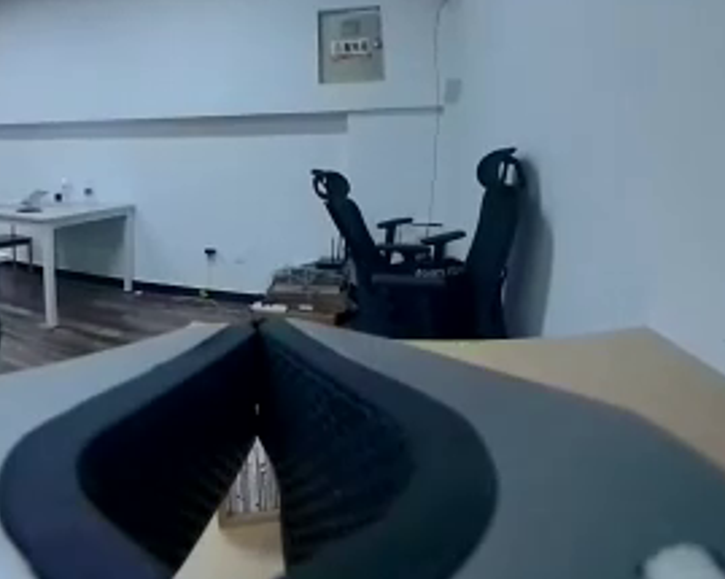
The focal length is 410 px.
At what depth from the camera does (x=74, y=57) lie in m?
2.570

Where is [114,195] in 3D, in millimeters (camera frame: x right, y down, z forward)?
(-2116, -691, 3069)

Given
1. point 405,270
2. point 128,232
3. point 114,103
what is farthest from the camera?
point 128,232

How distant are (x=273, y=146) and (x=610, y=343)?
2595 millimetres

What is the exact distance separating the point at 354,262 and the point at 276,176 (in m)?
1.118

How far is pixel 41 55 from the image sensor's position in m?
2.558

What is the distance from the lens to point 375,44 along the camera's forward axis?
2528 mm

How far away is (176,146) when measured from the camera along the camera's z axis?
290.2cm

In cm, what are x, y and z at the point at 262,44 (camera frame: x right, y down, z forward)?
(-68.6, -175.3, 254.1)

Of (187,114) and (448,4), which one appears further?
(187,114)

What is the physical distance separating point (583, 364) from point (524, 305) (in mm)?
962

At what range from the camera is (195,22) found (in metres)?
2.478

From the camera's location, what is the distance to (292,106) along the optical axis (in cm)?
269.7

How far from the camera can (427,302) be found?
1.478m

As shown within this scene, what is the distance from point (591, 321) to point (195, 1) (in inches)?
126.19

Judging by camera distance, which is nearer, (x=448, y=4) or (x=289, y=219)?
(x=448, y=4)

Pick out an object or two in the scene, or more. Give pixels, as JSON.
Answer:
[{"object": "card stand", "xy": [249, 483]}]

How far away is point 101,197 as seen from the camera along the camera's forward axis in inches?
121.46
